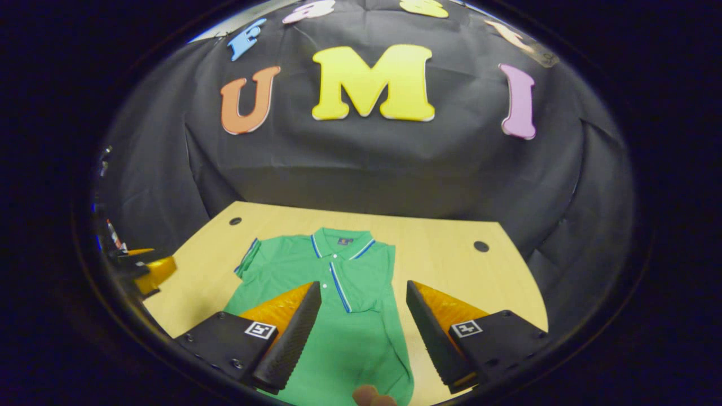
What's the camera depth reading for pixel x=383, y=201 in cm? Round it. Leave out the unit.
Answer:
59
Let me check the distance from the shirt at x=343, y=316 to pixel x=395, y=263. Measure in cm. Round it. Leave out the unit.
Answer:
20
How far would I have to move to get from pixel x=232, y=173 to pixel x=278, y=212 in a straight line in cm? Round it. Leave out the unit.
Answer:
29
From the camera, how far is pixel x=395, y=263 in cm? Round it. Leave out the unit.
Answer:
42
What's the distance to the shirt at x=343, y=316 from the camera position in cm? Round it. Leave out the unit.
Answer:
28
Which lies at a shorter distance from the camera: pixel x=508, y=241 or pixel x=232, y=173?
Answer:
pixel x=508, y=241
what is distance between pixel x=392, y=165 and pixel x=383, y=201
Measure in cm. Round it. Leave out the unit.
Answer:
15
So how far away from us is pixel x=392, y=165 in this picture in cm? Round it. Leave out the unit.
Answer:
51
